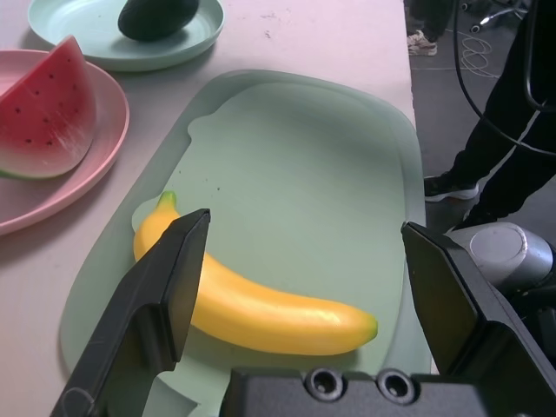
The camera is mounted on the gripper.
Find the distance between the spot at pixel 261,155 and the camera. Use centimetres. It's roughly 29.2 centimetres from the lens.
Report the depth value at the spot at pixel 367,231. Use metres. Somewhere near 0.250 metres.
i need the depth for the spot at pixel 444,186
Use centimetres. About 129.8 centimetres.
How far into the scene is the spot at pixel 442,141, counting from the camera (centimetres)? 151.0 centimetres or so.
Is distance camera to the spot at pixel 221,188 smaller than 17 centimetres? no
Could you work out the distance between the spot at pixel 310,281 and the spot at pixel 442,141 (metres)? That's roughly 1.511 metres.
